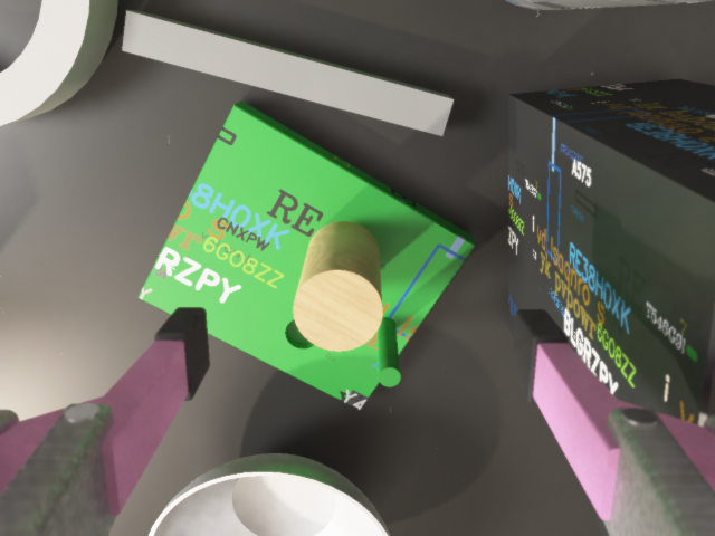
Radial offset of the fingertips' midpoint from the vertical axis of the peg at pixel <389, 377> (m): 0.05
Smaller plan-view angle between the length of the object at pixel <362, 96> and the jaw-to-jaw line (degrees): 14
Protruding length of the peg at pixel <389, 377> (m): 0.04
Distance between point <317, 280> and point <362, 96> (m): 0.07
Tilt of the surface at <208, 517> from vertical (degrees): 42
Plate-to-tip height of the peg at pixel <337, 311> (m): 0.05
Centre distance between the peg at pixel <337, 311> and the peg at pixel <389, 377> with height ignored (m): 0.03
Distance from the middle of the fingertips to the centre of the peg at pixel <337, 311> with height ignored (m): 0.02
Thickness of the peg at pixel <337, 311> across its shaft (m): 0.03
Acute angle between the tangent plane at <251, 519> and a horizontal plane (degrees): 0
